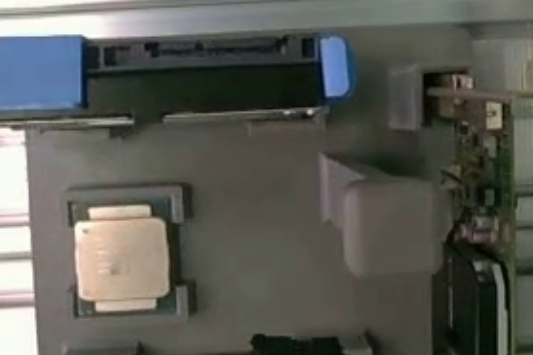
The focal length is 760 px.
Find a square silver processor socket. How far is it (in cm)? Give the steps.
Location: (121, 244)
Endpoints: (121, 206), (121, 311)
Apparent size = 311 - 206 = 105 px
True size ~ 5.0 cm
Depth = focal length * true size / apparent size = 760 * 5.0 / 105 = 36.2 cm
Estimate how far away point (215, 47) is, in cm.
21.9
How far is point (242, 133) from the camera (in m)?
0.37
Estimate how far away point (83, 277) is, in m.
0.35
